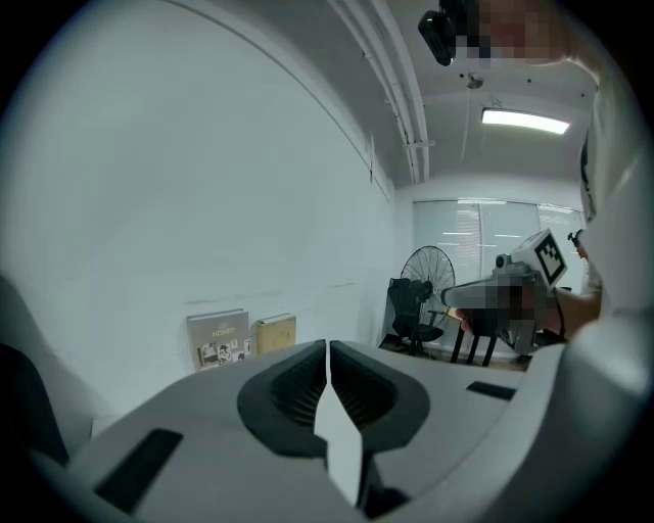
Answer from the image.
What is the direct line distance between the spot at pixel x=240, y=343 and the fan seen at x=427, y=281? 145 cm.
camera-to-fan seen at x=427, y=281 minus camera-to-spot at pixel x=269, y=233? 71 cm.
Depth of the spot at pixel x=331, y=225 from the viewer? 87 cm.
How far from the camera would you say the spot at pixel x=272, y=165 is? 52 cm.
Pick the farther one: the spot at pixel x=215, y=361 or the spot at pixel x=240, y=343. The spot at pixel x=240, y=343.
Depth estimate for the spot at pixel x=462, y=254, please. 188 cm.
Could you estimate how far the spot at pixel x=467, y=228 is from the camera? 184 cm.
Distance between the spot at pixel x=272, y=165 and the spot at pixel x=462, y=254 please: 266 cm.
